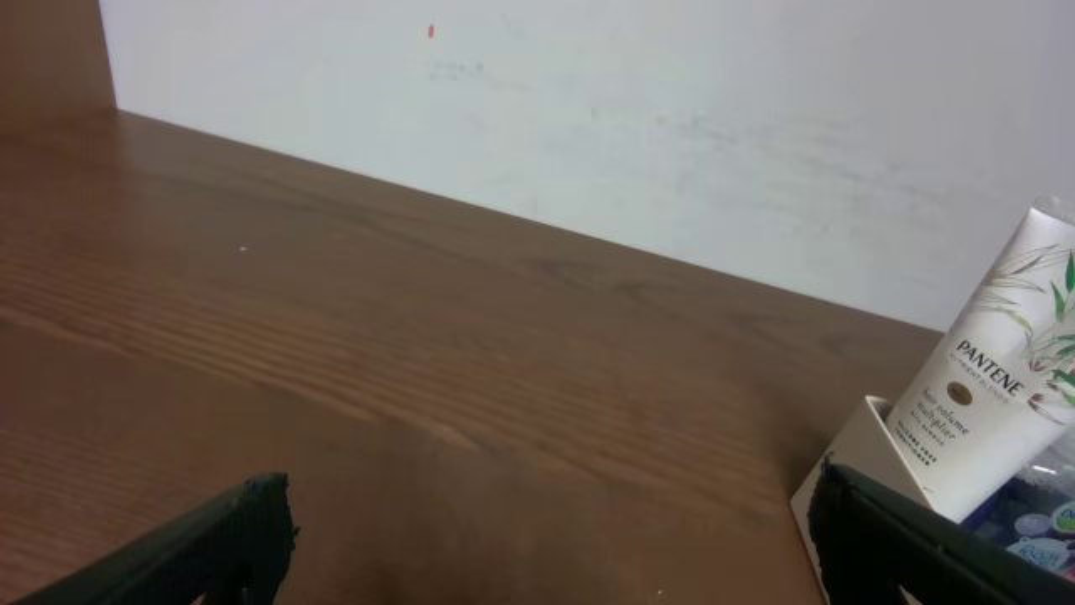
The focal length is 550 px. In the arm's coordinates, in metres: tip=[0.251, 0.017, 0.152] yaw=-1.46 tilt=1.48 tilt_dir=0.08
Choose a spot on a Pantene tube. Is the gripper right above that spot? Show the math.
Pantene tube: pixel (983, 410)
Going straight down, the gripper lands: below the picture
Gap right in the picture ≈ 0.202 m
Gap up in the picture ≈ 0.107 m
Picture right, in the arm's axes = (cos(yaw), sin(yaw)) = (cos(-1.46), sin(-1.46)) = (0.111, -0.994)
Picture up, in the arm's axes = (-sin(yaw), cos(yaw)) = (0.994, 0.111)
Move = gap right * picture right + gap up * picture up = 0.202 * (0.111, -0.994) + 0.107 * (0.994, 0.111) = (0.129, -0.189) m
Goal = tip + move = (0.251, 0.017) + (0.129, -0.189) = (0.380, -0.172) m
Length of the move = sqrt(0.129^2 + (-0.189)^2) = 0.229 m
Lined up (within 0.02 m)? 0.229 >= 0.02, so no
